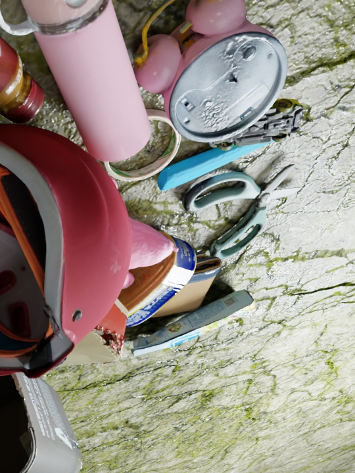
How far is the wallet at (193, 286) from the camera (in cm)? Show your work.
Edges: (152, 316), (221, 260)
Real size parallel to the image plane ≈ 12.3 cm
Size in the image = sqrt((221 - 152)^2 + (316 - 260)^2) = 89 px
Focal length ≈ 600 px
Distance = focal length * real size / size in the image = 600 * 12.3 / 89 = 82.9 cm
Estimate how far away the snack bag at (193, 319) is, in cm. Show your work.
Edges: (132, 354), (252, 297)
Real size parallel to the image plane ≈ 19.7 cm
Size in the image = sqrt((252 - 132)^2 + (354 - 297)^2) = 133 px
Distance = focal length * real size / size in the image = 600 * 19.7 / 133 = 88.9 cm
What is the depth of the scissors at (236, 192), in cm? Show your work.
Edges: (196, 211), (290, 165)
Real size parallel to the image plane ≈ 13.2 cm
Size in the image = sqrt((290 - 196)^2 + (211 - 165)^2) = 105 px
Distance = focal length * real size / size in the image = 600 * 13.2 / 105 = 75.4 cm
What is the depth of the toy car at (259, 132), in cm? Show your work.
Edges: (221, 149), (297, 100)
Real size parallel to the image plane ≈ 9.7 cm
Size in the image = sqrt((297 - 221)^2 + (149 - 100)^2) = 90 px
Distance = focal length * real size / size in the image = 600 * 9.7 / 90 = 64.7 cm
